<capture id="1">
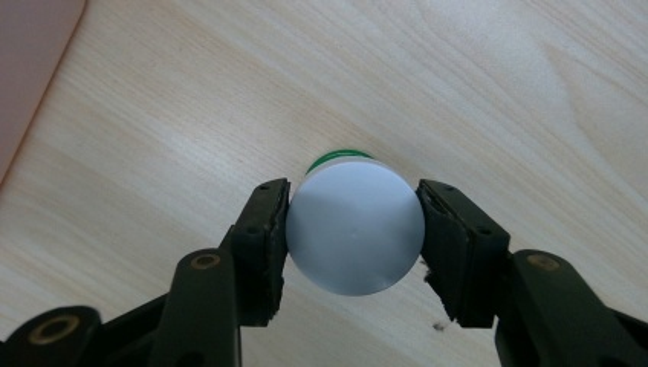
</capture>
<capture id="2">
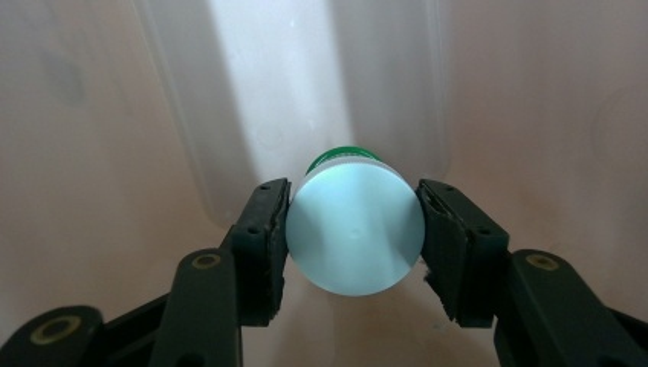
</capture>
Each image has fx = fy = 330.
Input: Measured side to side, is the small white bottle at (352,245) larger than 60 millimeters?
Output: No
